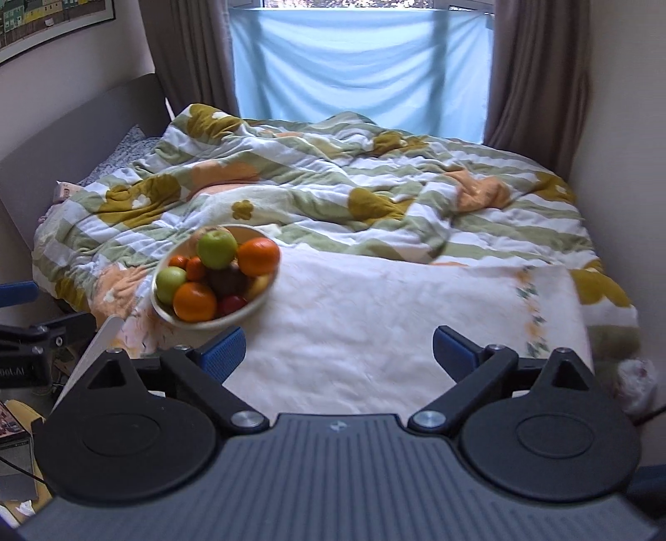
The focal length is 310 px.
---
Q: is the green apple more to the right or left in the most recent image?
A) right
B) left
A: B
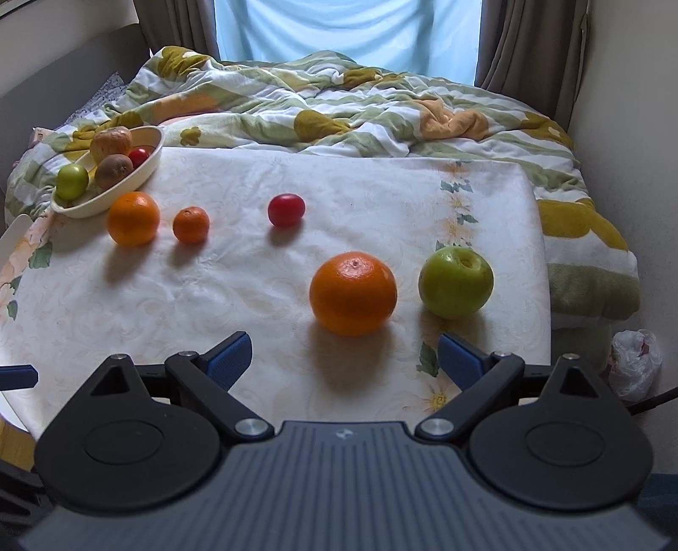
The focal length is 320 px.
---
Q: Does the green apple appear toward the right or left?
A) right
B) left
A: A
